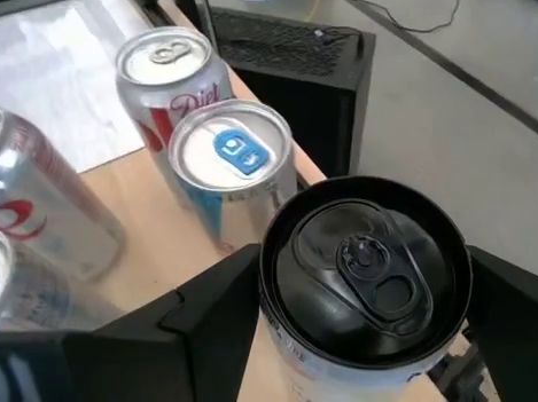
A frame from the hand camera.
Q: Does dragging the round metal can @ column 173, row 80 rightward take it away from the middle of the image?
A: no
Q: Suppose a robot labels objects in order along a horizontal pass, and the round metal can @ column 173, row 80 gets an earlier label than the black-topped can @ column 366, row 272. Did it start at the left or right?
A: left
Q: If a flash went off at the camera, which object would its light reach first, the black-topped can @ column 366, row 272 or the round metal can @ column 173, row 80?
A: the black-topped can
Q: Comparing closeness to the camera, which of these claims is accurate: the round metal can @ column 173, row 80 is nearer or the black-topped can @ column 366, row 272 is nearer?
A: the black-topped can is nearer
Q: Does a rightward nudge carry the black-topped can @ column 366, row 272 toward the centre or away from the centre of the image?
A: away from the centre
